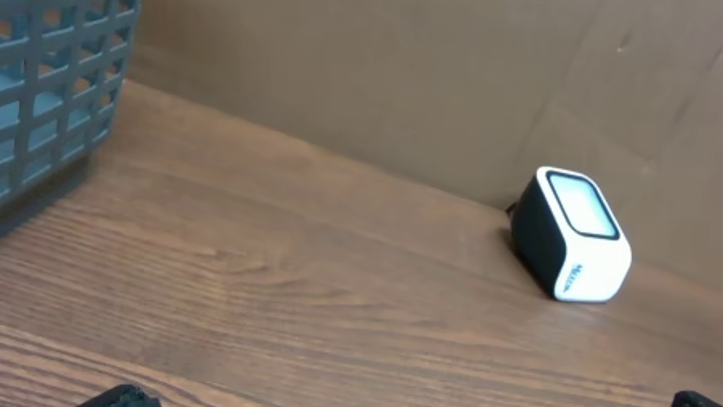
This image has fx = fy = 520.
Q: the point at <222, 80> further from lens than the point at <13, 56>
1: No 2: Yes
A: 2
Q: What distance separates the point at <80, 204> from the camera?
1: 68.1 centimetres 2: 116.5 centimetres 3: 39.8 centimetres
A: 3
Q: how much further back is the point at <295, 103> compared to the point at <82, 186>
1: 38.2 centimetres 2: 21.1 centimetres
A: 2
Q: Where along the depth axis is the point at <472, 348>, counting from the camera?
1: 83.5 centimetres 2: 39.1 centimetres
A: 2
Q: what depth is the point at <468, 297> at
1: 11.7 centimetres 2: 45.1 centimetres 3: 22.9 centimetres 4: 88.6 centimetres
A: 2
